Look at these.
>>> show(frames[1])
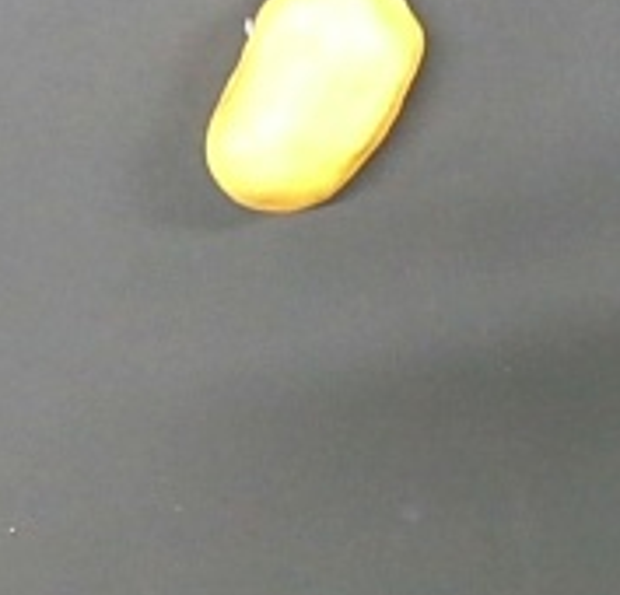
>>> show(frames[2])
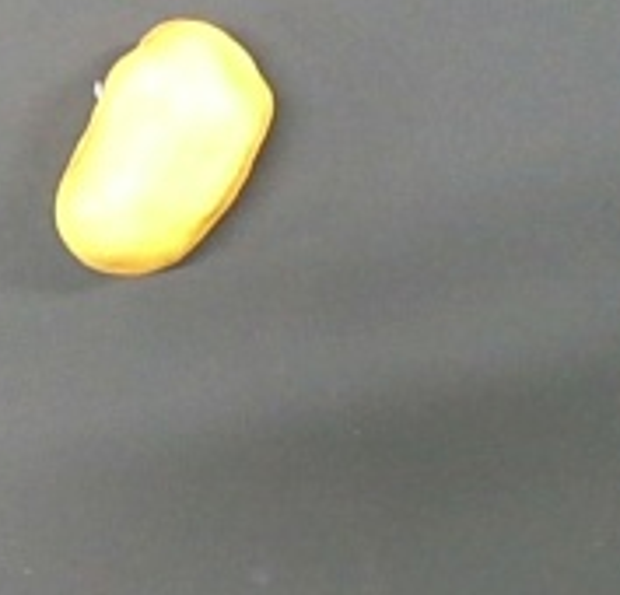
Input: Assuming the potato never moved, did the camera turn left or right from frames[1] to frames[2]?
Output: right
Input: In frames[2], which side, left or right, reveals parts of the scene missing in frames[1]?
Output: right
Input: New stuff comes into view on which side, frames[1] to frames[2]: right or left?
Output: right
